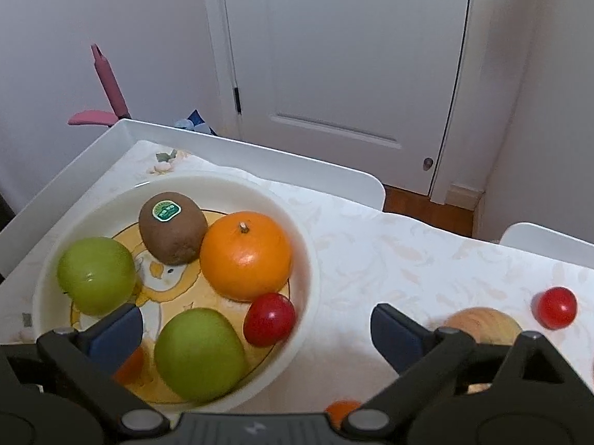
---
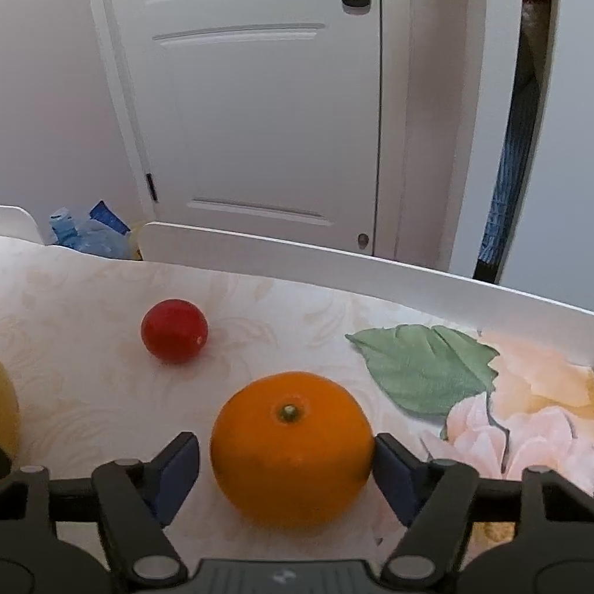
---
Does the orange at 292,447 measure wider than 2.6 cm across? Yep
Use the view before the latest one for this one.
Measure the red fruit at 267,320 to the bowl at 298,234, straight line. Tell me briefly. About 6.7 cm apart.
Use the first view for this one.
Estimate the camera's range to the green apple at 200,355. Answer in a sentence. The camera is 18.6 cm from the green apple at 200,355.
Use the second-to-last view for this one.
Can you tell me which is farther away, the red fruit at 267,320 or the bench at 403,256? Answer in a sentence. That would be the bench.
